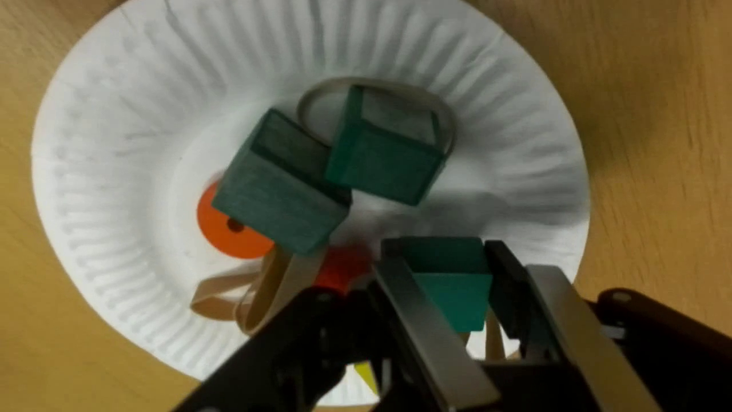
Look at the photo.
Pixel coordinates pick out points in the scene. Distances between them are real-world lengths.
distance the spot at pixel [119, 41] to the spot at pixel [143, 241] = 9.1 cm
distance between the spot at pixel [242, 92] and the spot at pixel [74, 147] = 7.0 cm
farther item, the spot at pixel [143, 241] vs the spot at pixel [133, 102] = the spot at pixel [143, 241]
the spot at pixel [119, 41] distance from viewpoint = 13.9 cm
